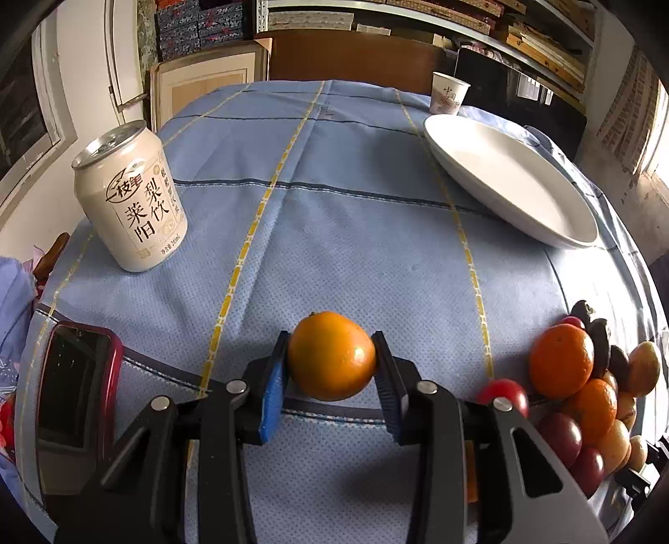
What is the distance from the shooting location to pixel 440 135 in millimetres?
260

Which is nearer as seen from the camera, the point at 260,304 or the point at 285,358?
the point at 285,358

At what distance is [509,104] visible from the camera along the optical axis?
846 mm

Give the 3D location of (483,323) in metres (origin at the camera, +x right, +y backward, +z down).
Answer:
(0.098, -0.142, 0.031)

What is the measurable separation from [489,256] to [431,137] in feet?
0.429

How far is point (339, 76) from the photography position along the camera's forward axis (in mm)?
945

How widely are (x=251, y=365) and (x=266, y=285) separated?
0.210ft

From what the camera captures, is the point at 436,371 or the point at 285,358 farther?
the point at 436,371

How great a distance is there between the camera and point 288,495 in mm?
84

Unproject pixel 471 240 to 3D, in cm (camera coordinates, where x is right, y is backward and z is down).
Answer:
(11.4, -18.5, -2.8)

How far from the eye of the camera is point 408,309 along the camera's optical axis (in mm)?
146

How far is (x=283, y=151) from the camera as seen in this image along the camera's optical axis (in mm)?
242

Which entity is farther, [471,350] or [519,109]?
[519,109]

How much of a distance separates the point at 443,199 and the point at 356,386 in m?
0.187

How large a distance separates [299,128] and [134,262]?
0.245m

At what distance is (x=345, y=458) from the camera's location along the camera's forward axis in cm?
9.7

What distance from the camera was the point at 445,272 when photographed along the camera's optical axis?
0.164 meters

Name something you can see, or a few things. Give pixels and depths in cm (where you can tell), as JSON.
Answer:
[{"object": "cream drink can", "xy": [131, 196], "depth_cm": 10.6}, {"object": "red-cased phone", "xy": [77, 397]}]
